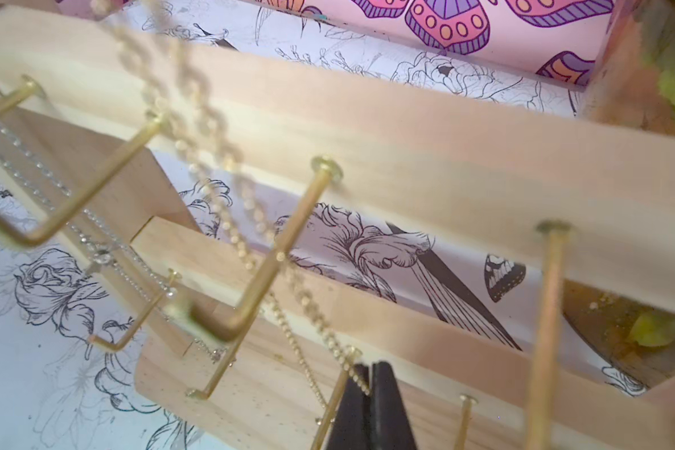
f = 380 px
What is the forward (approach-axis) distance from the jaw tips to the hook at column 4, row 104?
0.022 metres

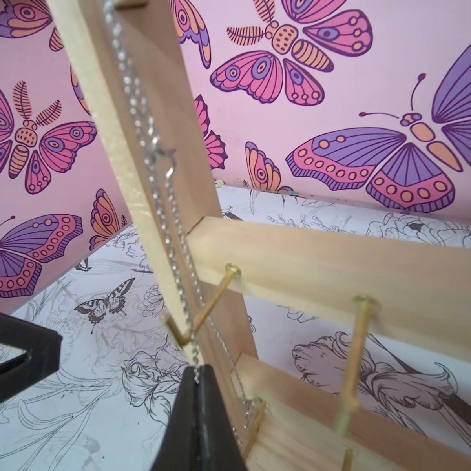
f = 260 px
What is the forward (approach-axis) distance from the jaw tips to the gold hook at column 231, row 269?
0.014 metres

